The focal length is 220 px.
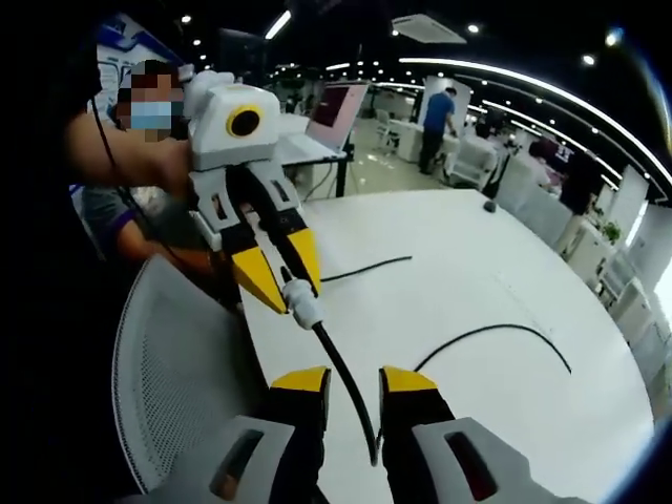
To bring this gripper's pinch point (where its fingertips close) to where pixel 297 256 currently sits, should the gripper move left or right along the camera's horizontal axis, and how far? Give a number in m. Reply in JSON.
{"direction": "left", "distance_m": 0.037}

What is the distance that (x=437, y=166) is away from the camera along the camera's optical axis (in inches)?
133.12

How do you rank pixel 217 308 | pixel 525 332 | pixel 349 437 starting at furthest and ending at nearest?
pixel 525 332, pixel 217 308, pixel 349 437

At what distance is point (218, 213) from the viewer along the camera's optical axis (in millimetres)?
136

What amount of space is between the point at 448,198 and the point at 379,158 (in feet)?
11.184

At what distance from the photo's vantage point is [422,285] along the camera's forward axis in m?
0.461

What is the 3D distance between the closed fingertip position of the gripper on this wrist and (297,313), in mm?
44

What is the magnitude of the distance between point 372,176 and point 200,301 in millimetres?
3025

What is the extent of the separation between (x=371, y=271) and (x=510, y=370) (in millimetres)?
371

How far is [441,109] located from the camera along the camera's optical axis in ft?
8.512

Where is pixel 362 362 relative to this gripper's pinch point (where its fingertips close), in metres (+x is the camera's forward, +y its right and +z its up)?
(0.192, 0.023, -0.095)

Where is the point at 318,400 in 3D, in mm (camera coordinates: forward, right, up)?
(71, -10, -52)

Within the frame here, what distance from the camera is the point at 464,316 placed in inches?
15.91

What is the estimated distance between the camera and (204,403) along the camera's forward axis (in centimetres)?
18.8

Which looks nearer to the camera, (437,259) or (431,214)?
(437,259)

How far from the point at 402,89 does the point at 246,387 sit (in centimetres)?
676.7

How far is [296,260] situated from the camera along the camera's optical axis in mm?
154

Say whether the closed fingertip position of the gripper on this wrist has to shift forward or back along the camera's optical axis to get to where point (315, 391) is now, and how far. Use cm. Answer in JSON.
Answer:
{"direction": "back", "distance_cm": 4.7}

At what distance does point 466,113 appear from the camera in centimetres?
417.7

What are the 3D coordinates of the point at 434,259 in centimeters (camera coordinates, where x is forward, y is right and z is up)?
(53.4, 22.6, 0.3)

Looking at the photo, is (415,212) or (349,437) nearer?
(349,437)

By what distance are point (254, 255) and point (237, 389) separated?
0.248 meters

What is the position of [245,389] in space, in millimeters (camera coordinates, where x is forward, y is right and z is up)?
(269, -150, -192)

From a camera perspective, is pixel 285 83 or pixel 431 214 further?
pixel 285 83

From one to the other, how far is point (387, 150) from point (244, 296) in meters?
4.532

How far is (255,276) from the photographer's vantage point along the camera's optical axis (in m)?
0.129

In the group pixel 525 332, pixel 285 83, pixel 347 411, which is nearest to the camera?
pixel 347 411
